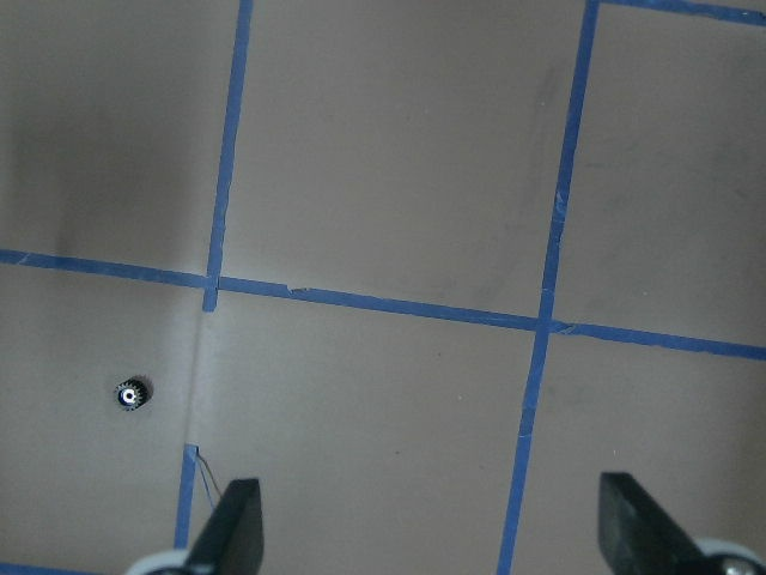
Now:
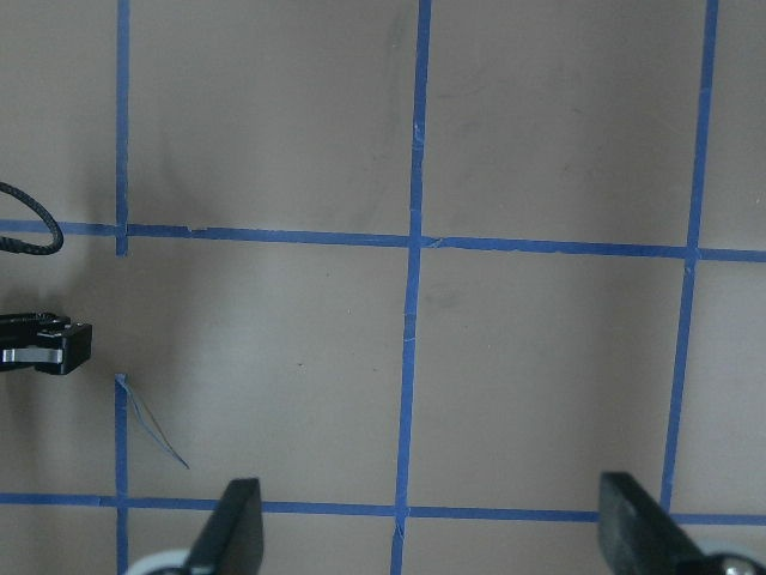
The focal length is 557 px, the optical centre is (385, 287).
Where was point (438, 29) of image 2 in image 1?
[595, 89]
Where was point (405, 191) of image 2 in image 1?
[538, 267]
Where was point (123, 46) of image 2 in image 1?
[238, 77]
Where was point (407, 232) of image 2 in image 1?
[536, 314]
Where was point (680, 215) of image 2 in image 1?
out of view
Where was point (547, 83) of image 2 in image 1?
[712, 160]
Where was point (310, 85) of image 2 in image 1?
[443, 140]
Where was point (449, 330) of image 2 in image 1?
[572, 429]
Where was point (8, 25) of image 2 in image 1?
[111, 43]
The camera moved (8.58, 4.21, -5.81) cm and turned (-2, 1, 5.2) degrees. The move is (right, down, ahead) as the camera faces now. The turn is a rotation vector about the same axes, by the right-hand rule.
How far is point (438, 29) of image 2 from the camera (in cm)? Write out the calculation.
Same point in image 1: (595, 89)
Lens distortion: small
With the camera's turn undone = (595, 89) rotated by (2, -1, -5.2) degrees = (567, 50)
Shift in x = 567 - 438 = 129 px
Pixels from centre = 567 - 385 = 182 px
Depth = (focal length * move right - pixels from centre * move ahead) / shift = (557 * 8.58 - 182 * (-5.81)) / 129 = (4779.06 - (-1057.42)) / 129 = 5836.48 / 129 = 45.2 cm
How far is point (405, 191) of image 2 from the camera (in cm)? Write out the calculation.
Same point in image 1: (538, 267)
Lens distortion: small
With the camera's turn undone = (538, 267) rotated by (2, -1, -5.2) degrees = (525, 234)
Shift in x = 525 - 405 = 120 px
Pixels from centre = 525 - 385 = 140 px
Depth = (focal length * move right - pixels from centre * move ahead) / shift = (557 * 8.58 - 140 * (-5.81)) / 120 = (4779.06 - (-813.4)) / 120 = 5592.46 / 120 = 46.6 cm
